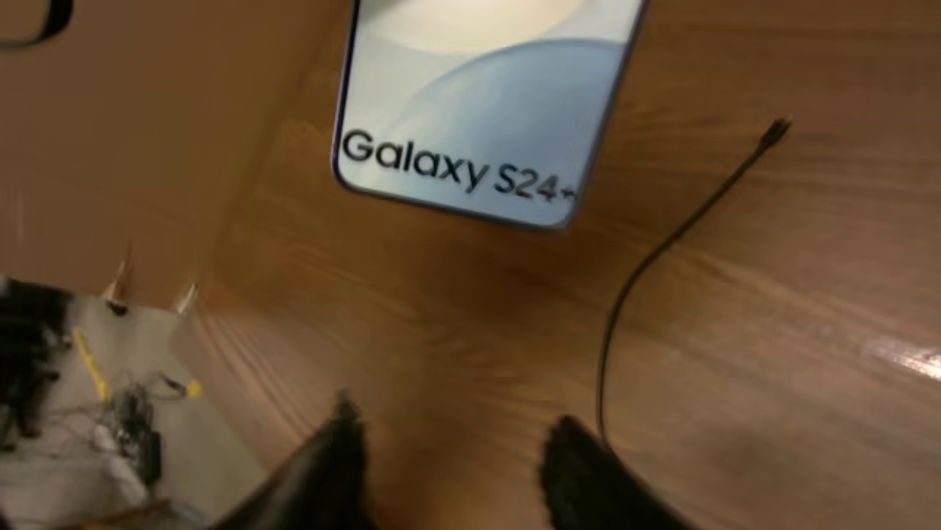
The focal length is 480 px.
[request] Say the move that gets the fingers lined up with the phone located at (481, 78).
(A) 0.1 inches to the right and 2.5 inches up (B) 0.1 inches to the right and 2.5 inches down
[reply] A
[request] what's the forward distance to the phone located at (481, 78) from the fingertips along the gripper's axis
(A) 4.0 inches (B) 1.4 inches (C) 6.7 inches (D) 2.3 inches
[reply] D
